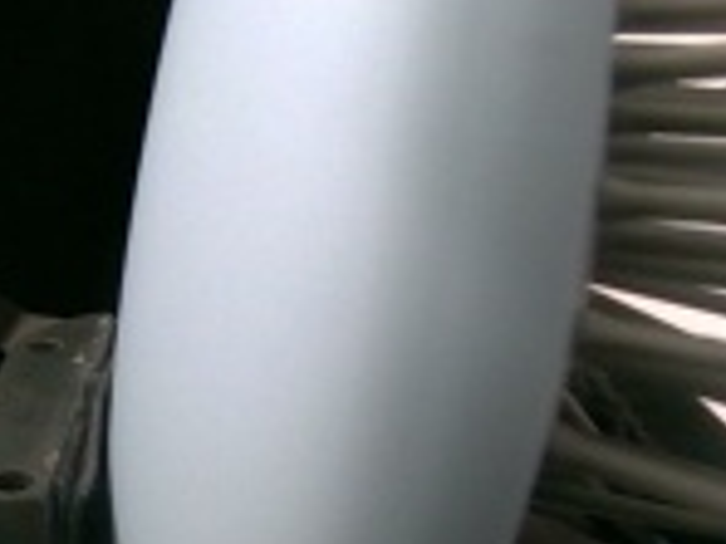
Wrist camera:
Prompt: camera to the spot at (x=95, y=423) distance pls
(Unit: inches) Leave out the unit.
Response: 3.4

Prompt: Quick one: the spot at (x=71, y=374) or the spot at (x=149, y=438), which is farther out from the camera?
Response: spot at (x=71, y=374)

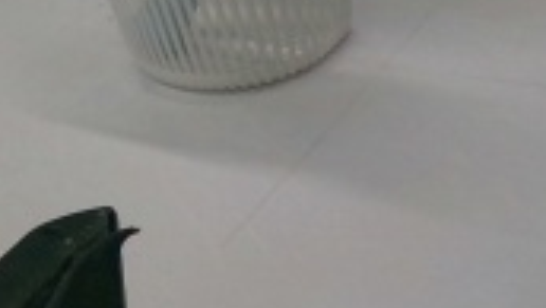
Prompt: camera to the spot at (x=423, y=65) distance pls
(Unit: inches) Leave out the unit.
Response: 13.2

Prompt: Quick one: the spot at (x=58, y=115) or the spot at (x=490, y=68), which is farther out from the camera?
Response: spot at (x=58, y=115)

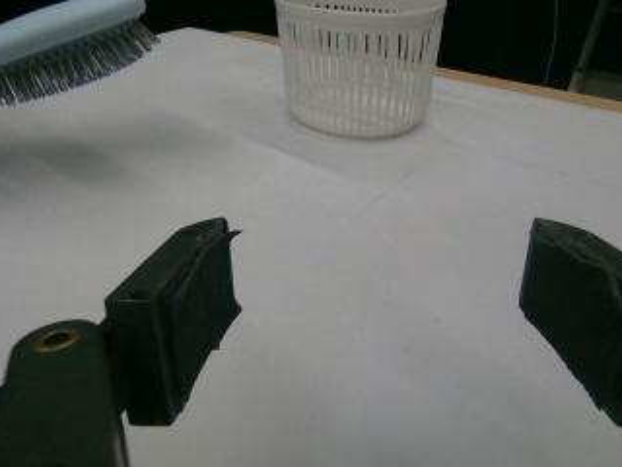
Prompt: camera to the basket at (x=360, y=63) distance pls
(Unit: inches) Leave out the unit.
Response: 11.7

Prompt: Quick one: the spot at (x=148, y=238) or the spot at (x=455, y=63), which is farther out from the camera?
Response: spot at (x=455, y=63)

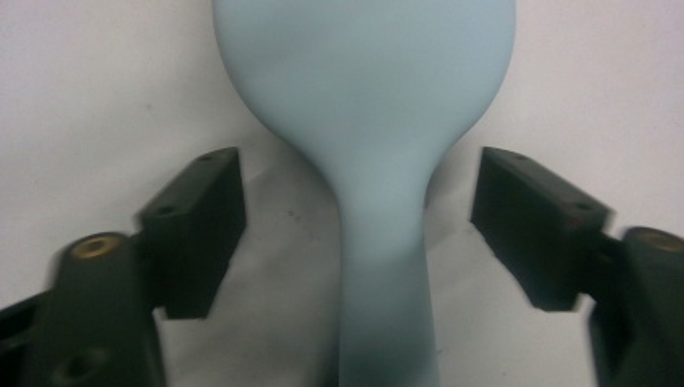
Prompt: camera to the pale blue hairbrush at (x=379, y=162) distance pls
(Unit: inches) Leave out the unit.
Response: 3.0

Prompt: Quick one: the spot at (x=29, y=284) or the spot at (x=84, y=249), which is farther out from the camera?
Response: spot at (x=29, y=284)

